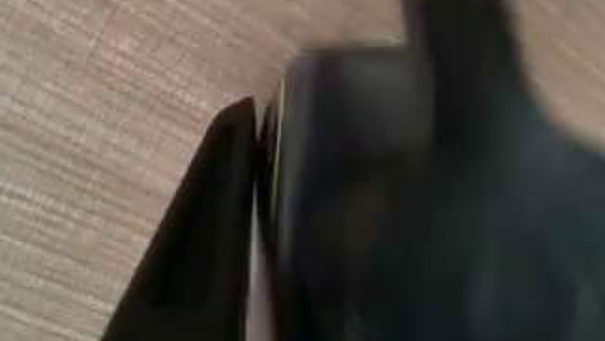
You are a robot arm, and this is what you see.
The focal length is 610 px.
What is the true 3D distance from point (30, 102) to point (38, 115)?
0.004 metres
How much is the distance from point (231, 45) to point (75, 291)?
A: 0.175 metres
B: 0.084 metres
B
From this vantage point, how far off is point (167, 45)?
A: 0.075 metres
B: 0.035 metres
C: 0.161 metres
C
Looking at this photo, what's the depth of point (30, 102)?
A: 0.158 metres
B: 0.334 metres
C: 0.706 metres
A
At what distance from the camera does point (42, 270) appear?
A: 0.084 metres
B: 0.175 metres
B
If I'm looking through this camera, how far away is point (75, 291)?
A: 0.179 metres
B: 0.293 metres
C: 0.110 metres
A
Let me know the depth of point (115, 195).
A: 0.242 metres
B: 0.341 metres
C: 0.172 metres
C
